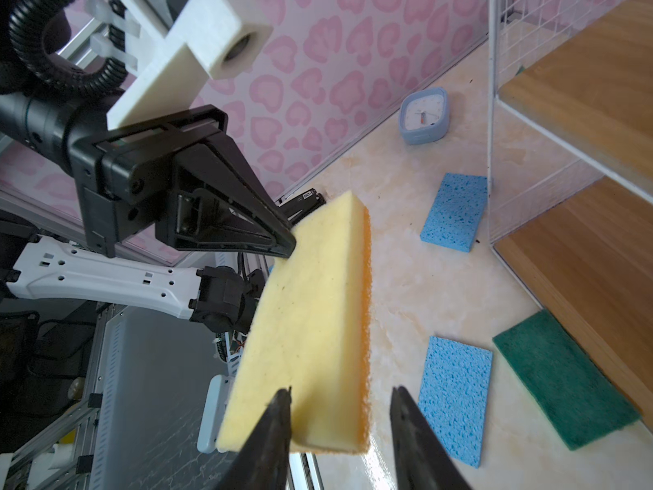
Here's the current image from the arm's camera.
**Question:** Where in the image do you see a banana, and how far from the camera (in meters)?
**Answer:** I can't spot any banana.

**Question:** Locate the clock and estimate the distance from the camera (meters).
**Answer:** (424,115), 0.518 m

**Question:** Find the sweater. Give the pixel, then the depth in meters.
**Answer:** This photo doesn't show any sweater.

